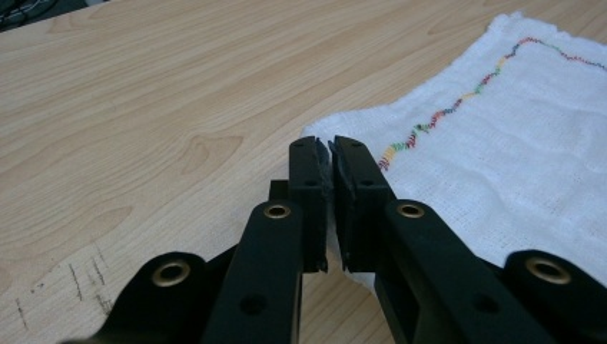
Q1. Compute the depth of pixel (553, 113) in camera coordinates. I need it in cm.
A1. Around 20.0 cm

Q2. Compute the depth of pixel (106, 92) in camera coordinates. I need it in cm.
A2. Around 19.2 cm

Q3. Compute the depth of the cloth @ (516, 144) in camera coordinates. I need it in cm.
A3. Around 18.4 cm

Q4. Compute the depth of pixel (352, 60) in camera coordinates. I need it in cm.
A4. Around 22.0 cm

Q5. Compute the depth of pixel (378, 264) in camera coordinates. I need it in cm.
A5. Around 8.4 cm

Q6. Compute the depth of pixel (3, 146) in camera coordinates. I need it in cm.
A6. Around 16.6 cm

